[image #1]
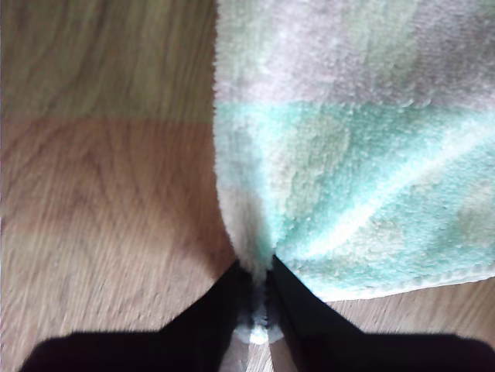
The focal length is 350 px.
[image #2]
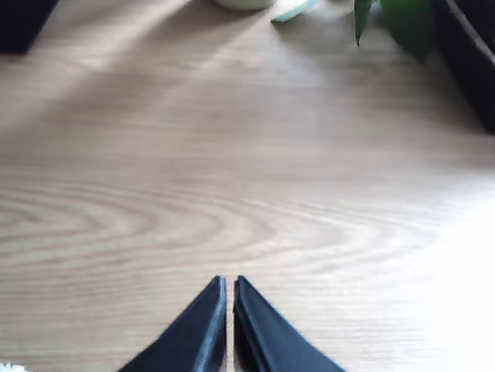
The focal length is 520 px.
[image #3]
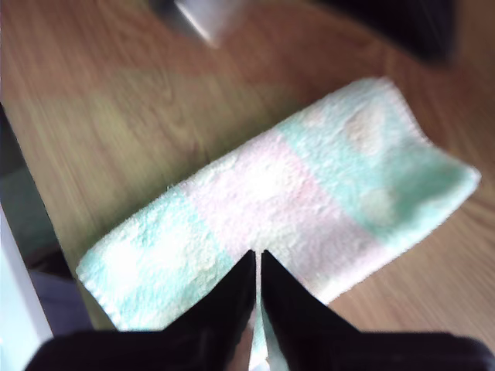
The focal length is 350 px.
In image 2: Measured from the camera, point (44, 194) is 0.296 metres away.
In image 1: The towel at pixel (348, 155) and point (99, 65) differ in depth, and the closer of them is point (99, 65).
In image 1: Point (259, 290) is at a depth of 0.113 metres.
